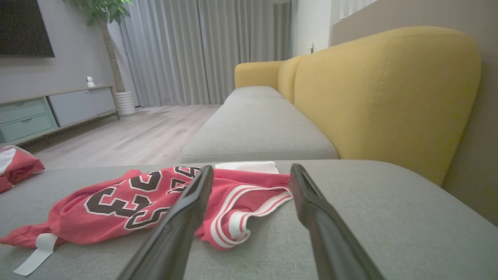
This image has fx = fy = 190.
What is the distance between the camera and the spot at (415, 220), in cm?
26.7 centimetres

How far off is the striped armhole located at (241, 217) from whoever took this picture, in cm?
22.3 centimetres

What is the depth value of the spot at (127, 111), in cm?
306.7 centimetres

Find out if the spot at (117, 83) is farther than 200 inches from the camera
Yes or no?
No

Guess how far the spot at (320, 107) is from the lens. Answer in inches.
34.7 inches

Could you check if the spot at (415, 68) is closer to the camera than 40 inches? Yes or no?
Yes

